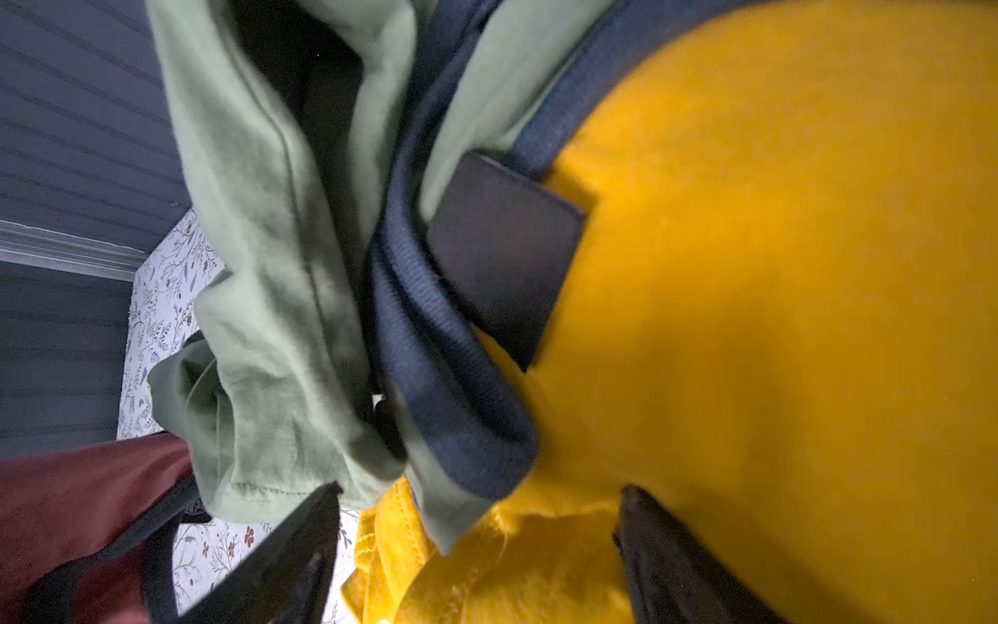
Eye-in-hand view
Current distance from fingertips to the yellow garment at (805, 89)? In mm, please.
105 mm.
